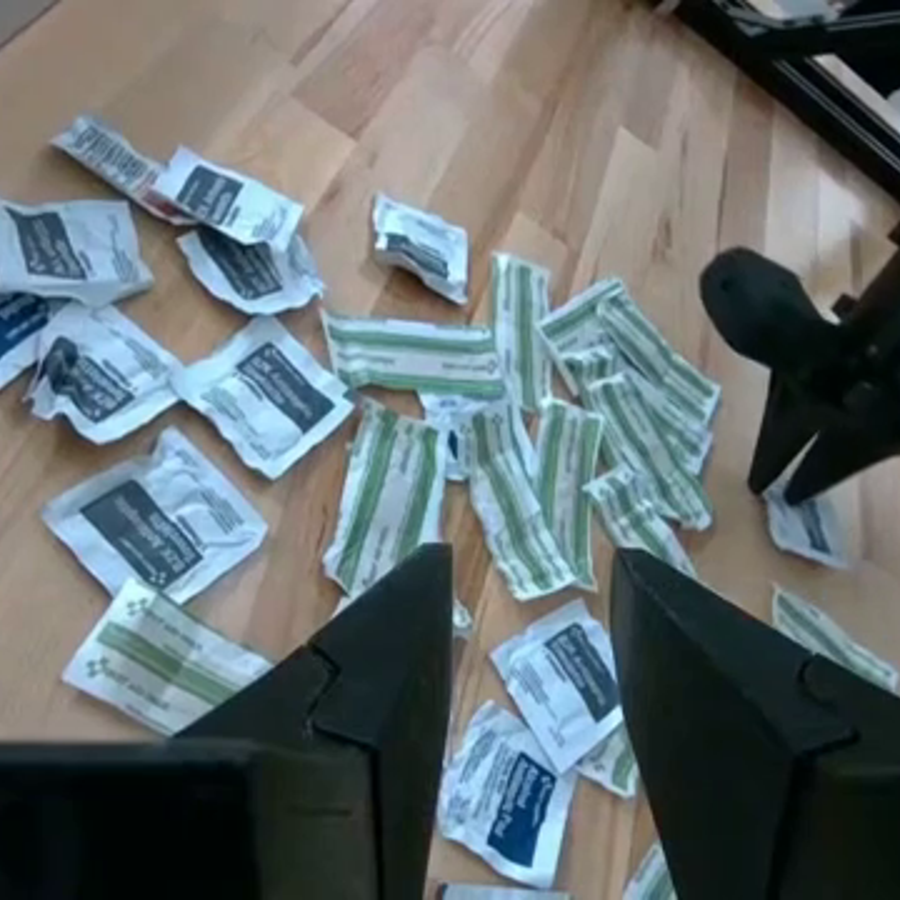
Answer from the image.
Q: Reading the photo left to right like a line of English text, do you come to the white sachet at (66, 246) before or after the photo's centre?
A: before
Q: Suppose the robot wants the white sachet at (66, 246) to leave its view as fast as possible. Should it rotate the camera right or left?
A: right
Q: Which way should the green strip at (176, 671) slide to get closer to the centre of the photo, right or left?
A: right
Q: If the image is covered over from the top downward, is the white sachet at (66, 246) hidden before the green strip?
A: yes
